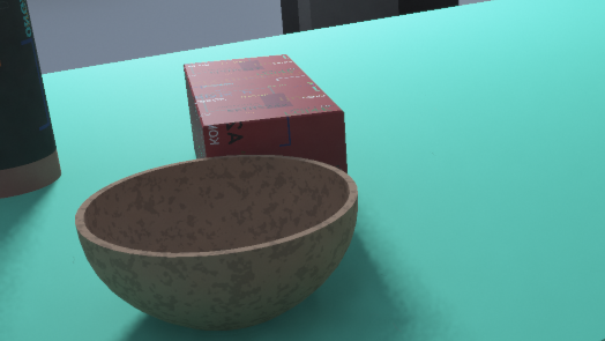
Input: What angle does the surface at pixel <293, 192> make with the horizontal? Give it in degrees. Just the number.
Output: 73
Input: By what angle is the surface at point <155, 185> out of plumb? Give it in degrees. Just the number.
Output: 6
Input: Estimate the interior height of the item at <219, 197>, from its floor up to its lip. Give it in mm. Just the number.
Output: 34
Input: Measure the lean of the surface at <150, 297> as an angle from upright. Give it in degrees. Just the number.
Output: 23
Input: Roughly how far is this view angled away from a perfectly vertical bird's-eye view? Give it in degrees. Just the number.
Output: 71
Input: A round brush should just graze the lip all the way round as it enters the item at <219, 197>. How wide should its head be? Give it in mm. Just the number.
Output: 93
